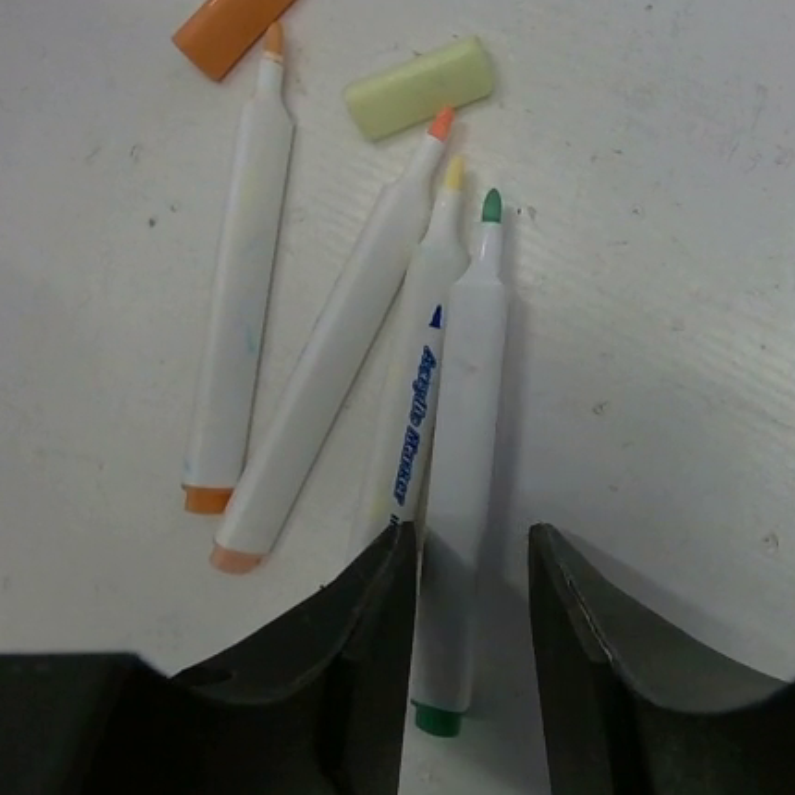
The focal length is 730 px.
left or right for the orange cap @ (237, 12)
From what I can see, left.
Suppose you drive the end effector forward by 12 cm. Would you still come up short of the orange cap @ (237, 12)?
No.
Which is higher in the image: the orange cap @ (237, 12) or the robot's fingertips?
The orange cap @ (237, 12) is higher in the image.
